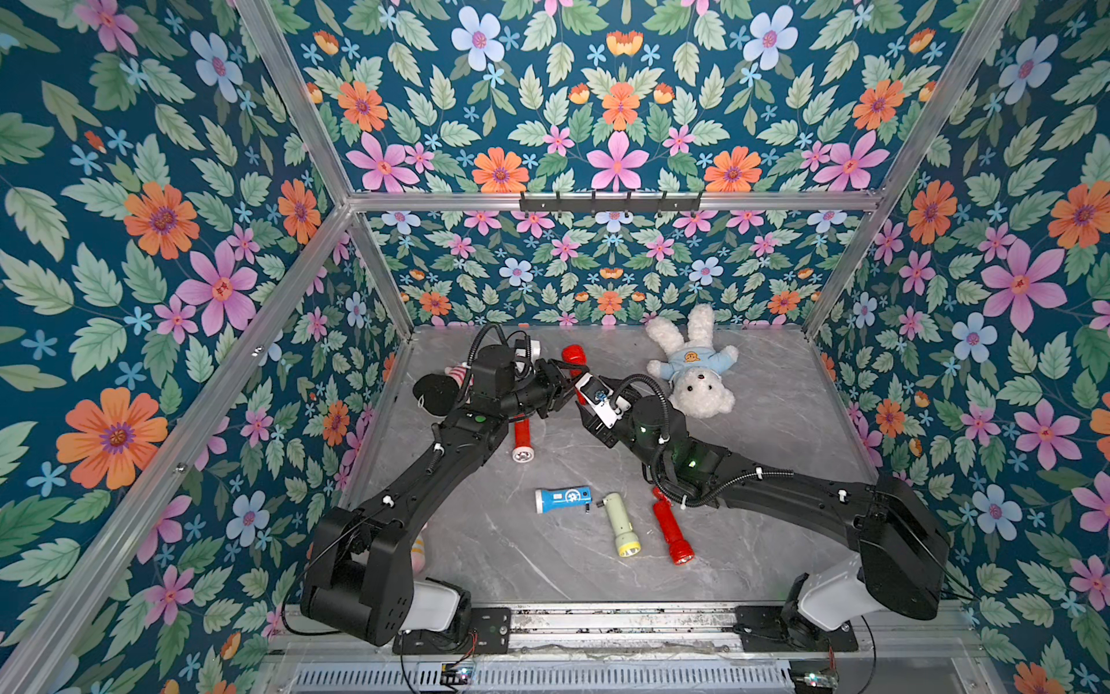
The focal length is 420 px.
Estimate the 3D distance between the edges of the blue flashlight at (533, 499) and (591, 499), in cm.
12.0
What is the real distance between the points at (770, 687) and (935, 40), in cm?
114.0
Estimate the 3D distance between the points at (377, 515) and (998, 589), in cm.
97.7
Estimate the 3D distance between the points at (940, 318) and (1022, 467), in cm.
29.1
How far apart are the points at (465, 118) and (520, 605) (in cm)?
93.1
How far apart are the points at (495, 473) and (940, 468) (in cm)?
90.6
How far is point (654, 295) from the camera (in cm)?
118.4
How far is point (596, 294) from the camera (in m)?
1.176
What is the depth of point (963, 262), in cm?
76.6
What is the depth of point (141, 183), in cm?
53.9
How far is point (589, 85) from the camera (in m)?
0.782
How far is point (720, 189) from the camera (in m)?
0.944
